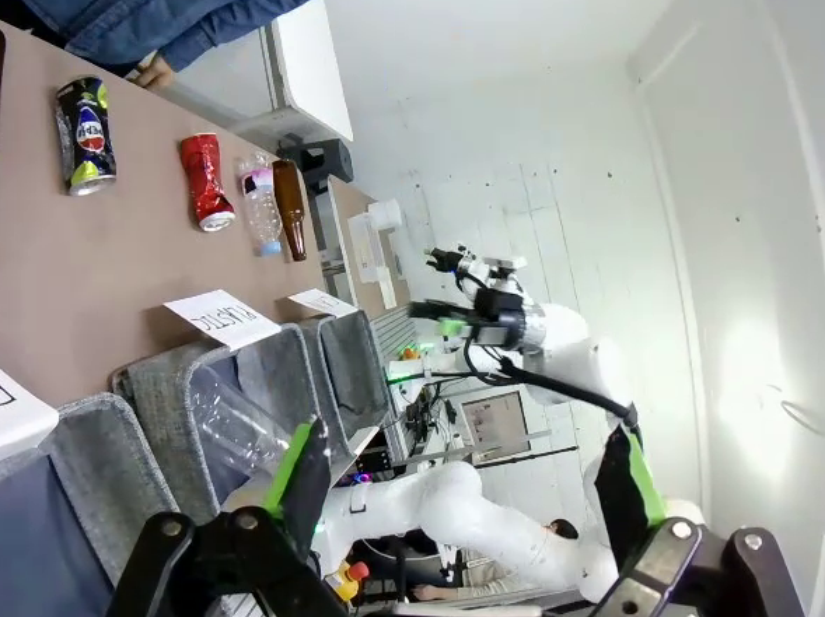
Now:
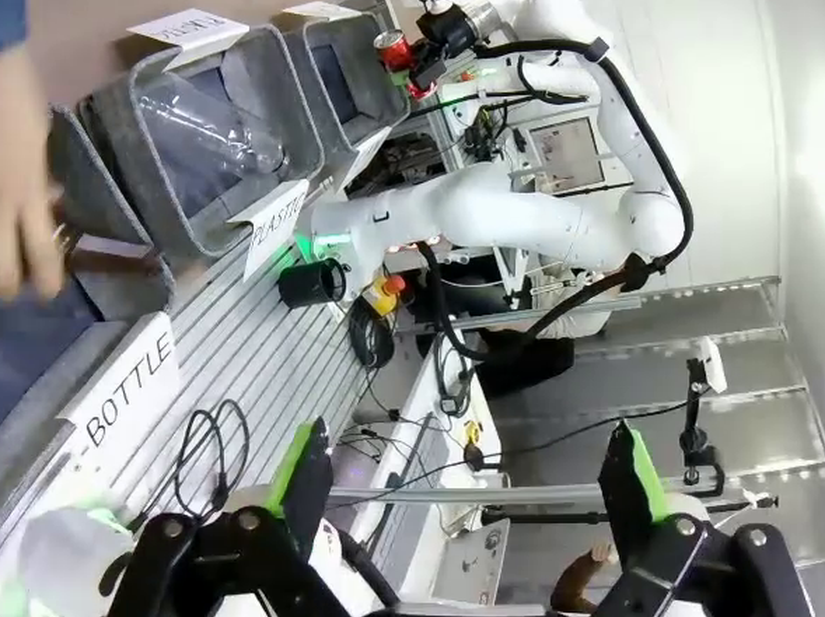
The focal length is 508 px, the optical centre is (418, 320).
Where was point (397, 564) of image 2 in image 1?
out of view
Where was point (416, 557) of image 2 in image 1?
out of view
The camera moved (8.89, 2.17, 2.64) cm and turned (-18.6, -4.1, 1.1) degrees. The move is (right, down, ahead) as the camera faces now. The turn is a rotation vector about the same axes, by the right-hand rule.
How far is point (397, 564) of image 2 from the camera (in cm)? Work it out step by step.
In image 1: out of view, so can't triangulate
Depth ~ 108.7 cm
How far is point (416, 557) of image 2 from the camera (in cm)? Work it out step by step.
In image 1: out of view, so can't triangulate
Depth ~ 118.5 cm
